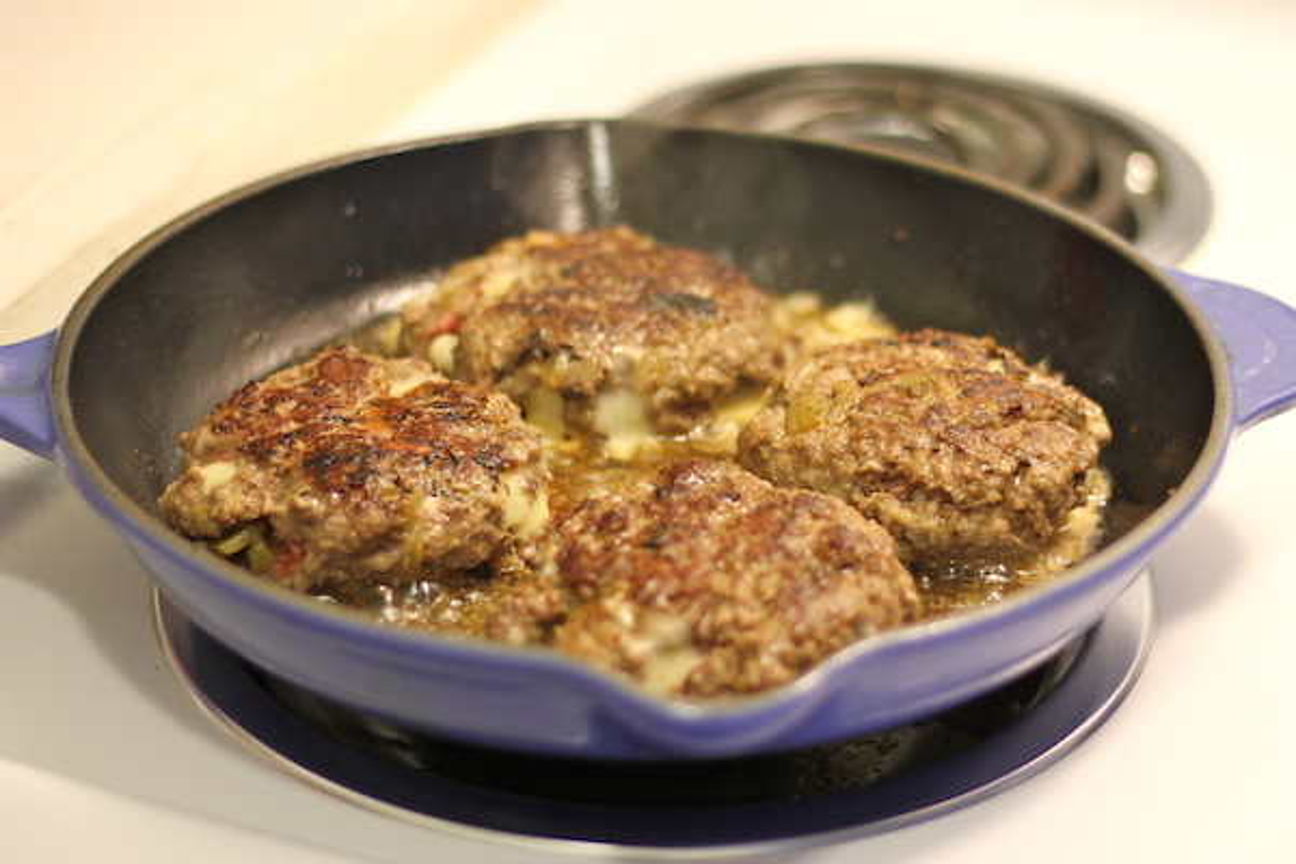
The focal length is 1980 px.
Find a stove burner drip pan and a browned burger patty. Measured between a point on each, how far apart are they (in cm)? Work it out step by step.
Stove burner drip pan: at (675, 791), depth ≈ 39.8 cm
Browned burger patty: at (709, 582), depth ≈ 39.1 cm
Difference in the image plane ≈ 4.3 cm
Depth difference = 39.8 − 39.1 = 0.7 cm
Total distance = √(difference in the image plane² + depth difference²) = √(4.3² + 0.7²) = 4.4 cm
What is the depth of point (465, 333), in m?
0.510
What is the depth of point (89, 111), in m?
0.584
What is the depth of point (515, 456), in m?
0.453
